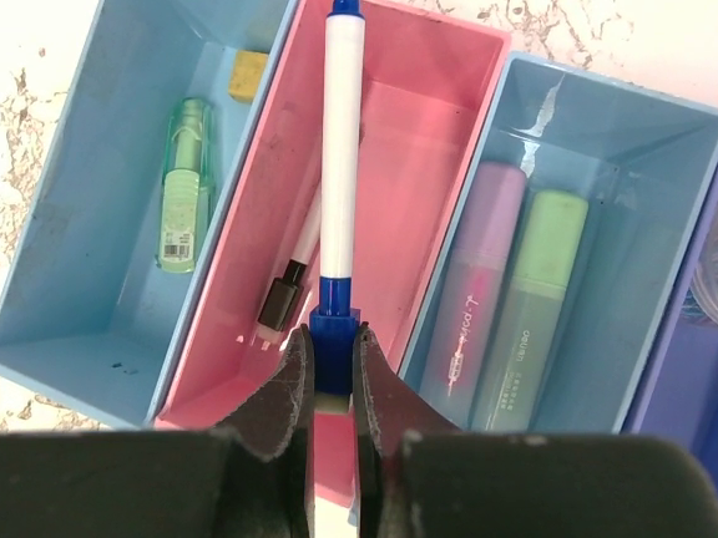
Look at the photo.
- The open pink bin at (425, 147) is how far from the camera? Answer in inches. Leave out the unit.
= 9.2
- The thin white blue-capped marker at (343, 147) is how far from the camera? Answer in inches. Leave out the unit.
= 4.9
- The surface at (97, 250) is how far from the camera? Answer in inches. Leave out the unit.
= 8.6
- The surface at (557, 171) is how far from the camera? Answer in inches. Leave out the unit.
= 8.9
- The surface at (404, 309) is how far from the camera? Answer in inches. Leave out the unit.
= 9.2
